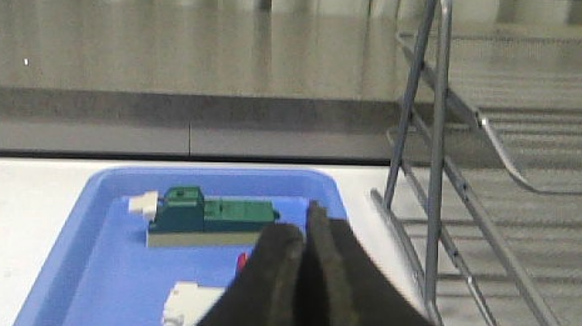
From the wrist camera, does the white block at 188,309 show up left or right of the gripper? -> Relative to my fingers, the white block at 188,309 is on my left.
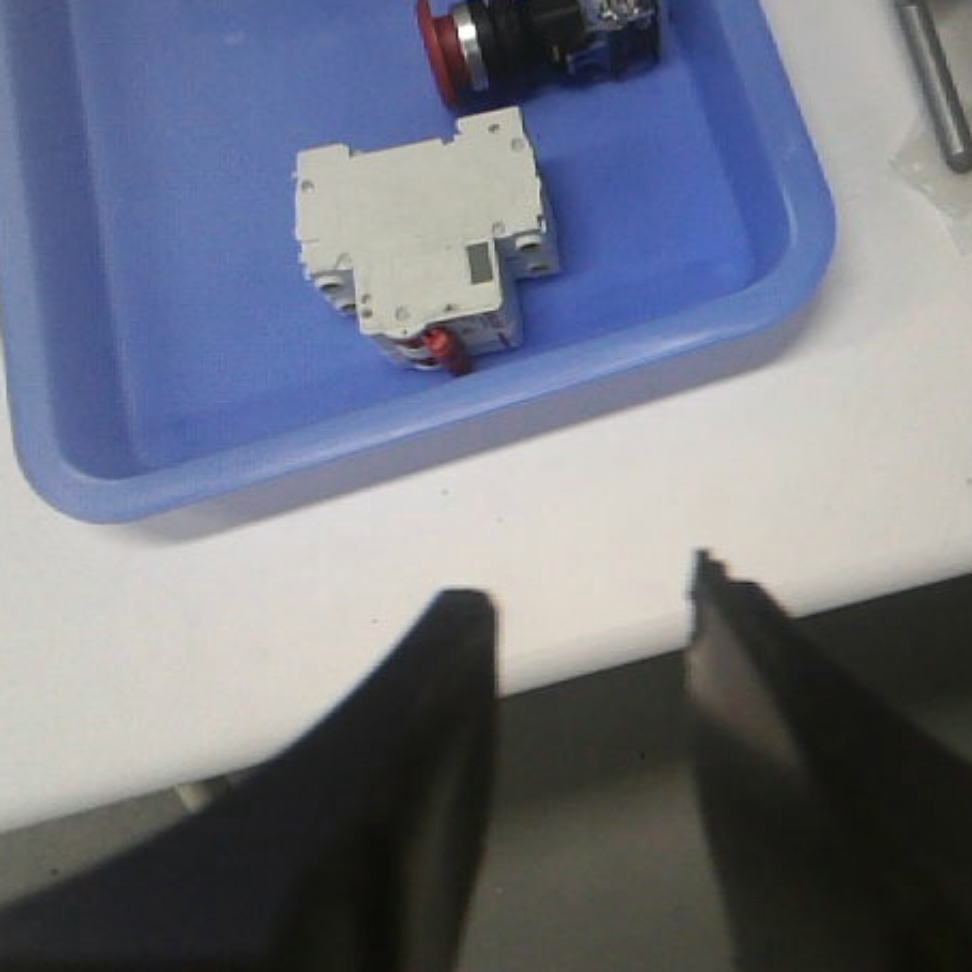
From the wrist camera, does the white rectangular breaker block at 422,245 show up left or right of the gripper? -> Relative to my fingers, the white rectangular breaker block at 422,245 is on my left.
